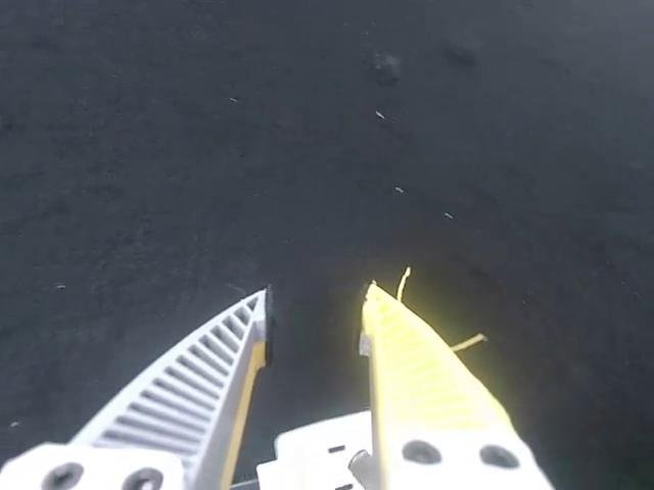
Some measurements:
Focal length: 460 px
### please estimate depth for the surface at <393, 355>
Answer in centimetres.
Roughly 9.8 cm.

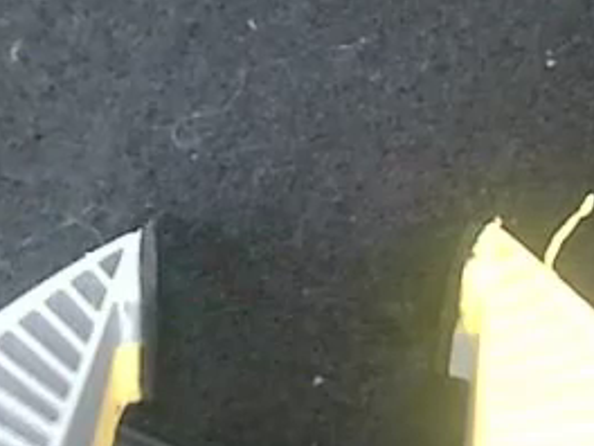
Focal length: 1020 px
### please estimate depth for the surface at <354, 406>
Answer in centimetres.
Roughly 13.9 cm.

